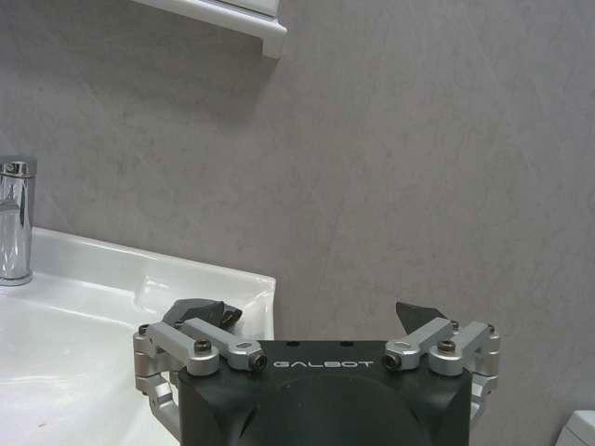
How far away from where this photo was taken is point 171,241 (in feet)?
2.061

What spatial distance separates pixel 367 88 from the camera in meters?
0.604

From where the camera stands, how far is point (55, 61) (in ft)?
1.822

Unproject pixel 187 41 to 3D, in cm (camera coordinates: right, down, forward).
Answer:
(-16.3, -29.0, 56.6)

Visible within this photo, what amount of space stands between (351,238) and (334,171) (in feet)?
0.411

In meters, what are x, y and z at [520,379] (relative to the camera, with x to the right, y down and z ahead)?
(0.470, 0.317, 0.736)

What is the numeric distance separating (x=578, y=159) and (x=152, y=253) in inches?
30.66

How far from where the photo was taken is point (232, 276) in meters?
0.620

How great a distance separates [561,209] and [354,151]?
0.412 meters

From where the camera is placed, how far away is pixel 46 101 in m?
0.566

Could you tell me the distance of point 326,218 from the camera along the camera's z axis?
646 mm

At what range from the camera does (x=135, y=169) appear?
23.56 inches

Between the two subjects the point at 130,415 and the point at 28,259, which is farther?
the point at 28,259

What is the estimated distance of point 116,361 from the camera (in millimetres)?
498

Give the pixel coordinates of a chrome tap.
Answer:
(14, 218)

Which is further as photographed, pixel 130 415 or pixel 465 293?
pixel 465 293

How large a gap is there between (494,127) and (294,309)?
1.585ft

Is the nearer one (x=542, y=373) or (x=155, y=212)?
(x=155, y=212)
